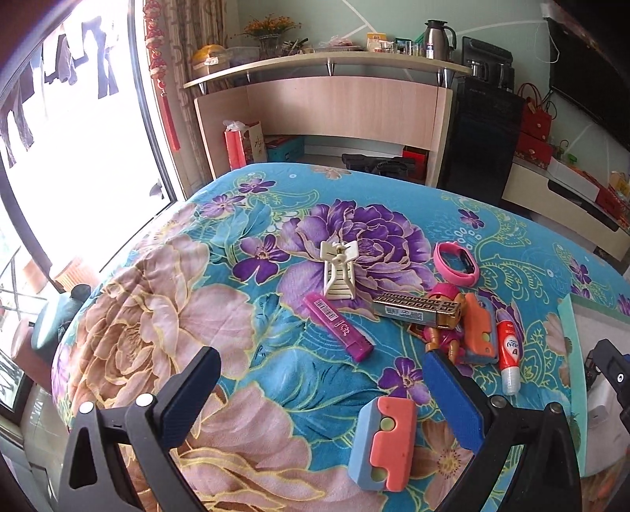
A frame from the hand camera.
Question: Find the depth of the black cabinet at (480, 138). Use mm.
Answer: Depth: 827 millimeters.

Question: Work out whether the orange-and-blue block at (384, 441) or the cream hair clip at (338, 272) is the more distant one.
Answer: The cream hair clip, it's more distant.

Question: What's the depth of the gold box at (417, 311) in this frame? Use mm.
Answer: That's 187 millimeters.

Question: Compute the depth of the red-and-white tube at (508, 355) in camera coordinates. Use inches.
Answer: It's roughly 6.5 inches from the lens.

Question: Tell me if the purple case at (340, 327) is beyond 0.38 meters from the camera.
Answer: No

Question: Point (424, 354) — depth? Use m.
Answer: That's 0.192 meters.

